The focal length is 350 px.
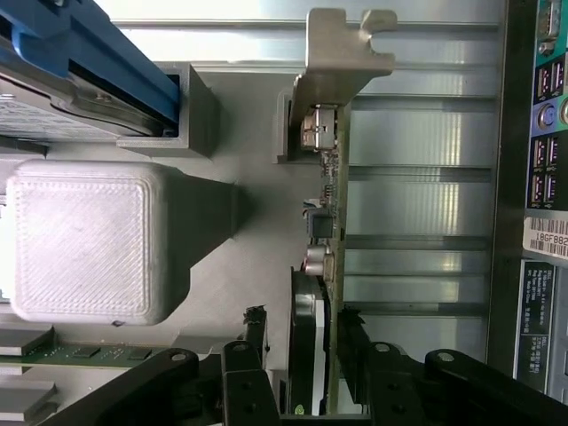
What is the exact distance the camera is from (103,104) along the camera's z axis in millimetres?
110

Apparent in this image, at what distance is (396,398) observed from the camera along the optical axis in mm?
79

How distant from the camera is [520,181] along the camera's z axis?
0.182 m

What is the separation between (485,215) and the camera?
198mm

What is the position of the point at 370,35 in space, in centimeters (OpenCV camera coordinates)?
(1.9, -3.8, 7.3)

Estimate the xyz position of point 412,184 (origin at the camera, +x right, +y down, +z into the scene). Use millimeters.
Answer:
(74, -19, 200)

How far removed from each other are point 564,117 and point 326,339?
0.148 metres

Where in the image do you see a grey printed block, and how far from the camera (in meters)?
(84, 240), 0.057 meters

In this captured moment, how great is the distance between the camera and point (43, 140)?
0.608ft

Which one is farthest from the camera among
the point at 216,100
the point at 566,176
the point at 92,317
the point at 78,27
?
the point at 216,100

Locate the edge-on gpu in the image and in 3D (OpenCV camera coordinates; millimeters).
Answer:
[327, 226], at (16, 3, 124)

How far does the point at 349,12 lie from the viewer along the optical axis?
193 mm

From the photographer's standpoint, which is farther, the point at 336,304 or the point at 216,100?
the point at 216,100

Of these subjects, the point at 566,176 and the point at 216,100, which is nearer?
the point at 566,176

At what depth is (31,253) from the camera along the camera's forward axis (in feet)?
0.188

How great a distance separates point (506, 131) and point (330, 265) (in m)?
0.131

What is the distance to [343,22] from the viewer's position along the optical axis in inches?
2.84

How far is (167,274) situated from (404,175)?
169 millimetres

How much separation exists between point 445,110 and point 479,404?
159 millimetres
